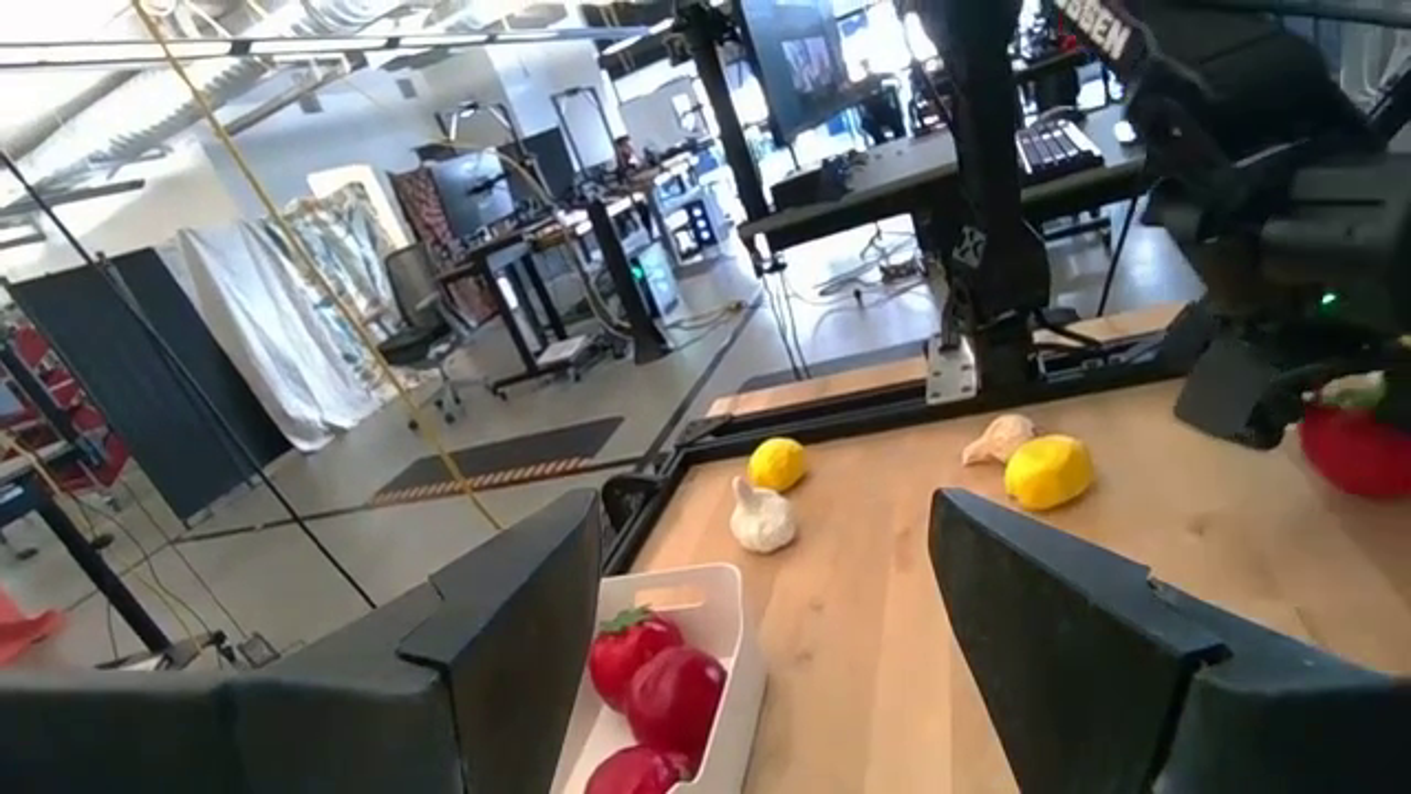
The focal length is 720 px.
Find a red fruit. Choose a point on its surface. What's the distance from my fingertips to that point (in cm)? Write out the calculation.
Where the fingertips would meet: at (777, 528), depth ≈ 11.0 cm
Red fruit: at (640, 631), depth ≈ 48.6 cm
Forward = object depth - fingertip depth = 48.6 - 11.0 = 37.6 cm
Right of the fingertips ≈ -5.8 cm
Down from the fingertips ≈ 13.6 cm
Distance = √(forward² + right² + down²) = √(37.6² + (-5.8)² + 13.6²) = 40.4 cm
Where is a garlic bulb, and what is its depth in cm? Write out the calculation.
Location: (761, 519)
Opposite edges: (733, 513), (795, 520)
Span in the image = √((795 - 733)² + (520 - 513)²) = 62 px
Physical span ≈ 5.4 cm
Depth = focal length × physical span / span in the image = 720 × 5.4 / 62 = 62.7 cm
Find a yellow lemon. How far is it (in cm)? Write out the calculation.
Location: (1050, 464)
Opposite edges: (1005, 486), (1089, 458)
Span in the image = √((1089 - 1005)² + (486 - 458)²) = 89 px
Physical span ≈ 6.4 cm
Depth = focal length × physical span / span in the image = 720 × 6.4 / 89 = 51.8 cm
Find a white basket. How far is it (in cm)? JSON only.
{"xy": [693, 594], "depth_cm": 50.8}
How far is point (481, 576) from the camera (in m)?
0.075
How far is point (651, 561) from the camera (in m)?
0.690
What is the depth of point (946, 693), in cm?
43.2
